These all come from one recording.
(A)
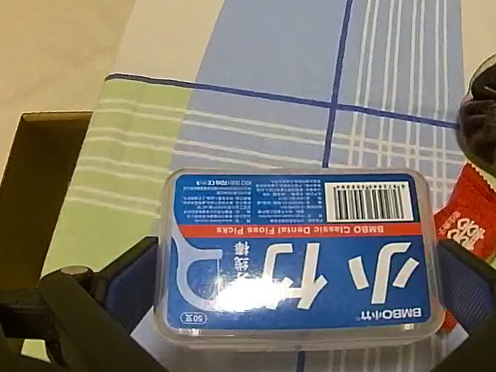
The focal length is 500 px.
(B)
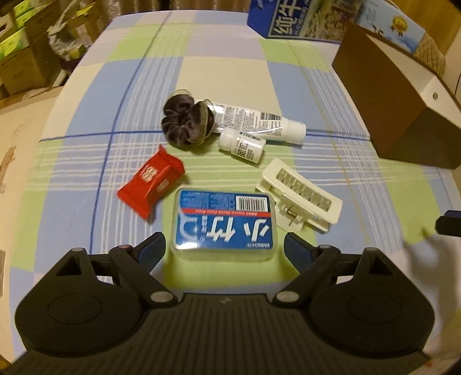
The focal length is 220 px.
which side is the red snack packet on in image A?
Right.
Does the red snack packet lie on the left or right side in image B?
Left.
